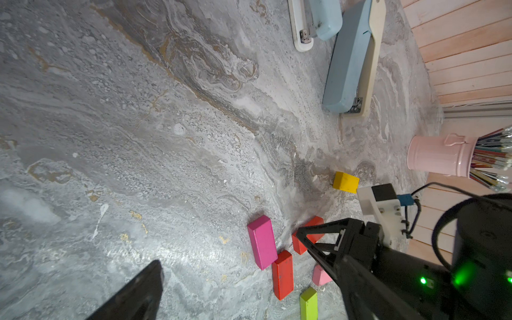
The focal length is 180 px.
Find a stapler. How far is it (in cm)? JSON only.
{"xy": [352, 68], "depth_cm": 24.1}
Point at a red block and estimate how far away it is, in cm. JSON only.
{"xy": [283, 264], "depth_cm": 25.1}
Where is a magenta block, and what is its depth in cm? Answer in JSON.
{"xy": [260, 227], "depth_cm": 22.0}
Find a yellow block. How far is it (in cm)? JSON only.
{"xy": [345, 181], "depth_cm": 30.5}
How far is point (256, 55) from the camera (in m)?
0.199
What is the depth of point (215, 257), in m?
0.207
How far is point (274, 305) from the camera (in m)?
0.275
